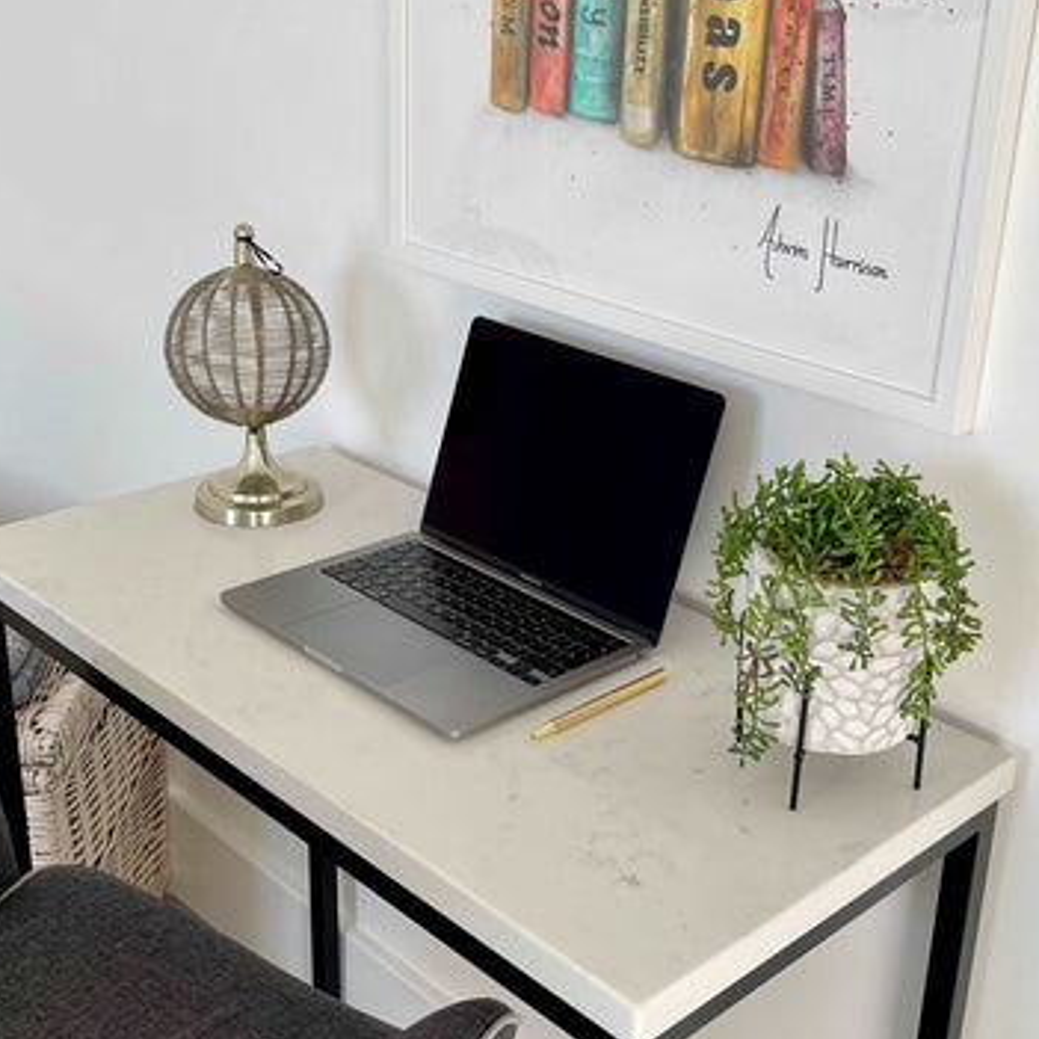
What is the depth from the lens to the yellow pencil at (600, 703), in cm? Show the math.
Edges: (532, 738), (667, 672)
True span across the line of sight: about 11.6 cm
Span in the image = sqrt((667 - 532)^2 + (738 - 672)^2) = 150 px
Focal length: about 1570 px
Distance = focal length * true span / span in the image = 1570 * 11.6 / 150 = 121.4 cm
